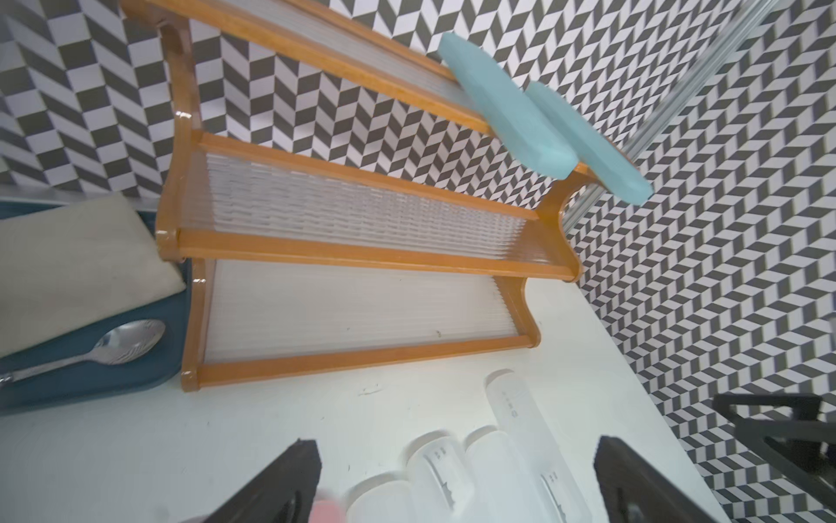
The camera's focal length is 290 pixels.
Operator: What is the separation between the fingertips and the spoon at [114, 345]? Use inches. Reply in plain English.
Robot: The gap is 14.1 inches.
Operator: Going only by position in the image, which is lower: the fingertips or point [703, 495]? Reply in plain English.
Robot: In the image, point [703, 495] appears lower than the fingertips.
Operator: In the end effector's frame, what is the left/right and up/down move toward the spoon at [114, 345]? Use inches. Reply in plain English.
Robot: It's 12.2 inches to the left and 3.5 inches down in the gripper's frame.
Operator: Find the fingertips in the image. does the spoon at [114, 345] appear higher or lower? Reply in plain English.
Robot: The spoon at [114, 345] is higher in the image.
